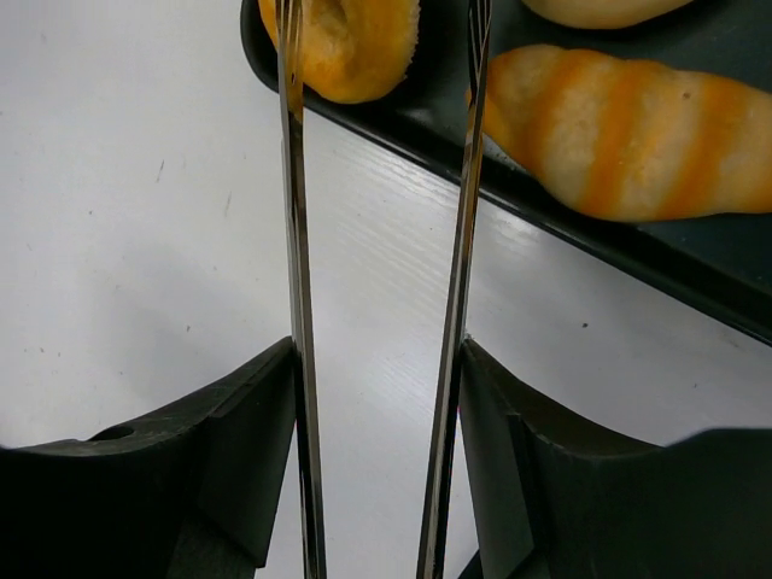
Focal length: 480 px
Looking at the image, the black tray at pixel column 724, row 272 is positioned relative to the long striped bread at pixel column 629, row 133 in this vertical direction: down.
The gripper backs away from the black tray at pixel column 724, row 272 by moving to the left.
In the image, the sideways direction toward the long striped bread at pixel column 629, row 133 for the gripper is right.
